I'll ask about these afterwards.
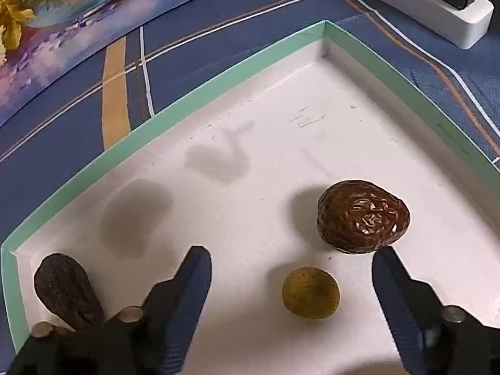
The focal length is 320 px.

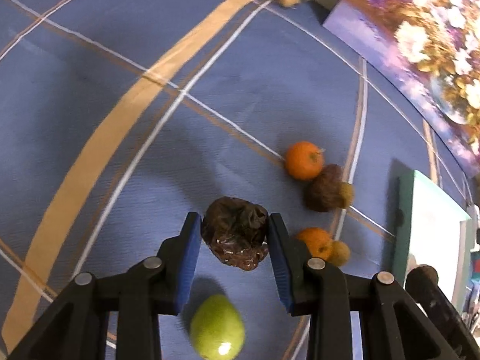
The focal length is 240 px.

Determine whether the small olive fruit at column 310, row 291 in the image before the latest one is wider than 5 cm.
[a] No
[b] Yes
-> [a]
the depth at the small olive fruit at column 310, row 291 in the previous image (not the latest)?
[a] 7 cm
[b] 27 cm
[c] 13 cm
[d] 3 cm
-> [c]
